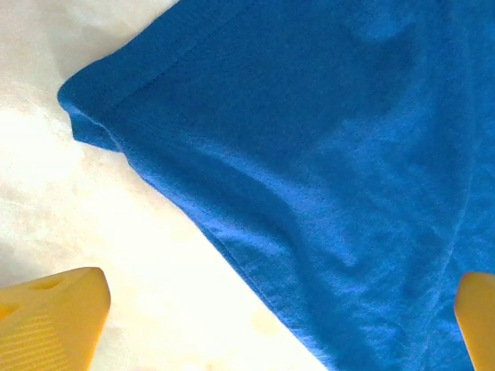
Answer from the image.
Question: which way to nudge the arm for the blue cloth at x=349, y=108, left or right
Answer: The blue cloth at x=349, y=108? right.

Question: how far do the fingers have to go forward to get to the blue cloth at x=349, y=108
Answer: Something like 9.6 centimeters.

